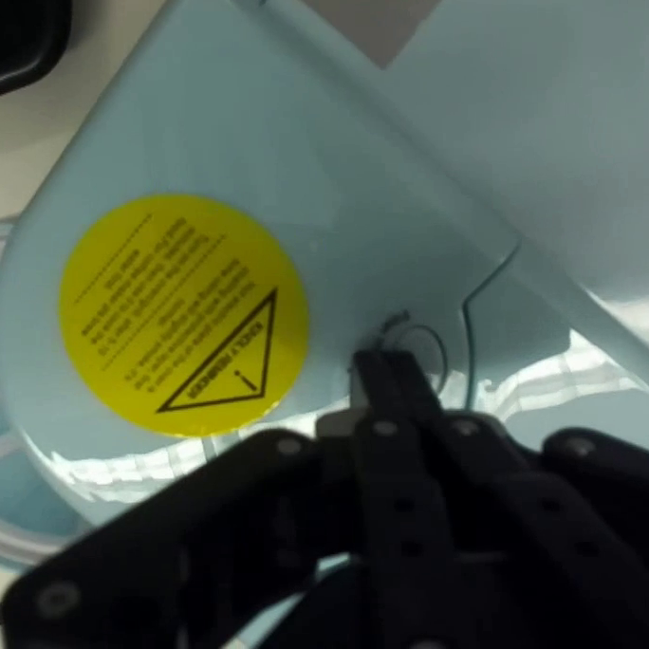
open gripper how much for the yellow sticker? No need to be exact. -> around 0.06 m
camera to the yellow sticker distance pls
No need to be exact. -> around 0.17 m
